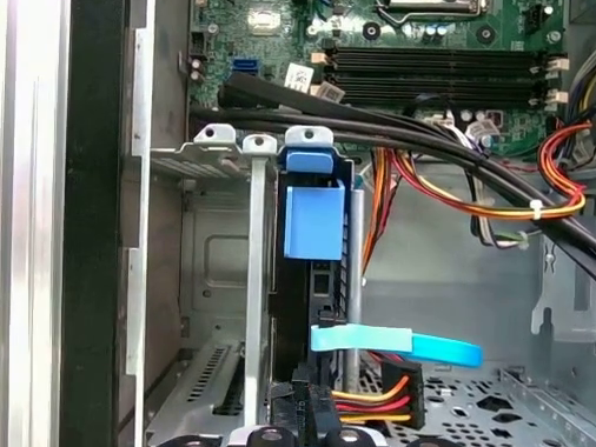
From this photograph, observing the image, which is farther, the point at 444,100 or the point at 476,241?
the point at 476,241

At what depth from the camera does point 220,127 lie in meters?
0.167

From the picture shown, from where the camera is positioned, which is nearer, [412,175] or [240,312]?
[412,175]

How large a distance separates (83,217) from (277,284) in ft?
0.237

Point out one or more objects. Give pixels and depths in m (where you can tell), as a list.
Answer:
- motherboard (426, 42): 0.309 m
- black case wall (98, 226): 0.152 m
- flat light-blue data cable (397, 345)
- disk (315, 224): 0.169 m

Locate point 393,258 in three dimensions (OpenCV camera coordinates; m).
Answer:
(0.066, 0.024, 0.328)

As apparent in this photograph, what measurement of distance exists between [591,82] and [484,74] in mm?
67

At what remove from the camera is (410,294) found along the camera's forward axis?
1.076ft

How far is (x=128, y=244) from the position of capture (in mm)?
158

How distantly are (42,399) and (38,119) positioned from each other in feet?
0.667

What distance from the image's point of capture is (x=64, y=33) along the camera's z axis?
0.325 meters

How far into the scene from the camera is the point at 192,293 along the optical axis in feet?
1.057

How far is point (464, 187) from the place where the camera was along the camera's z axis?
0.328 meters

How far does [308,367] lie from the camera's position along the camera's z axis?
172mm

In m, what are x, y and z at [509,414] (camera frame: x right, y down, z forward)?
(0.118, 0.107, 0.267)

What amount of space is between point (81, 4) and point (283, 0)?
0.185 meters

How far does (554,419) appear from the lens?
25.1 cm
